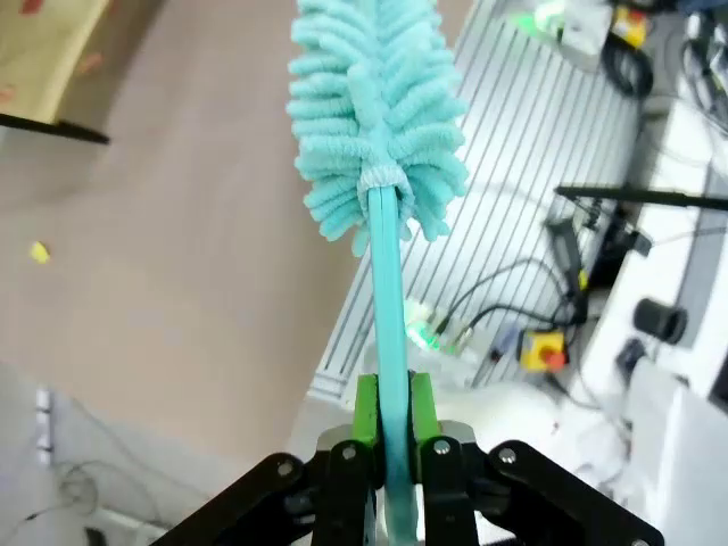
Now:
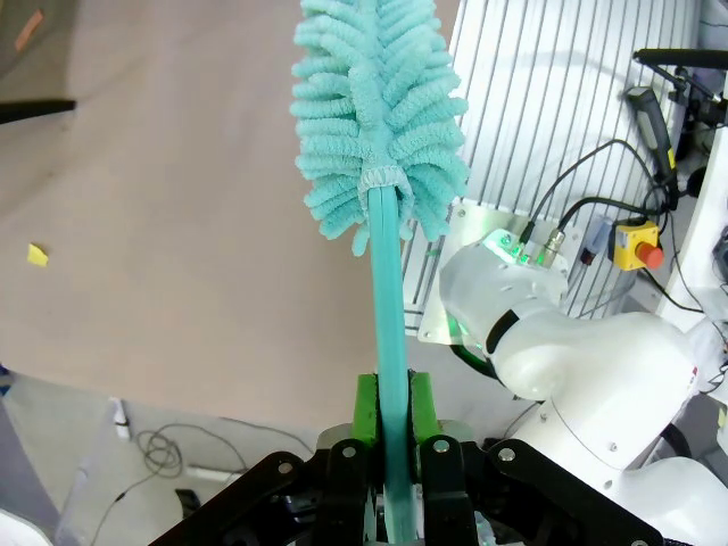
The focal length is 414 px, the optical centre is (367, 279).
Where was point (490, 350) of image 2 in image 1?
hidden
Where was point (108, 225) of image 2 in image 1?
[110, 246]
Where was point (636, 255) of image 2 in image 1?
[540, 357]
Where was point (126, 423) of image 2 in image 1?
[50, 449]
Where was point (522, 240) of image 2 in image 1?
[438, 331]
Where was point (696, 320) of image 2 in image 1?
[595, 419]
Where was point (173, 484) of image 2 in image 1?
[84, 520]
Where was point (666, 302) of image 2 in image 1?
[565, 399]
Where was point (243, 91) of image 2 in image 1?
[241, 171]
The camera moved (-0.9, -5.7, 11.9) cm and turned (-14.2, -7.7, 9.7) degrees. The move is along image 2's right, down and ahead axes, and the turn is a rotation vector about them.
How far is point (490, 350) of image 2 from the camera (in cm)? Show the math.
Match in image 1: hidden, so can't triangulate
Depth by eye ≈ 46.5 cm
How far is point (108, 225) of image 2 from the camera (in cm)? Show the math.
Match in image 1: (110, 246)
Lens distortion: too large to triangulate
Depth by eye ≈ 40.7 cm
